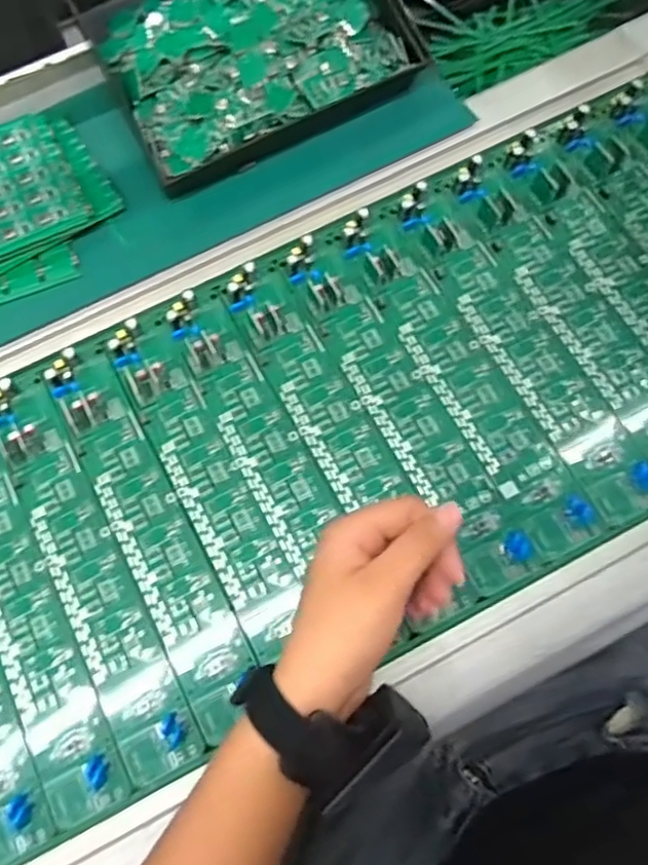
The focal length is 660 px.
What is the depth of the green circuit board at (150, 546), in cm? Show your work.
Edges: (68, 349), (231, 720)
Real span ≈ 26.5 cm
Apparent span = √((231 - 68)² + (720 - 349)²) = 405 px
Distance = focal length × real span / apparent span = 660 × 26.5 / 405 = 43.2 cm
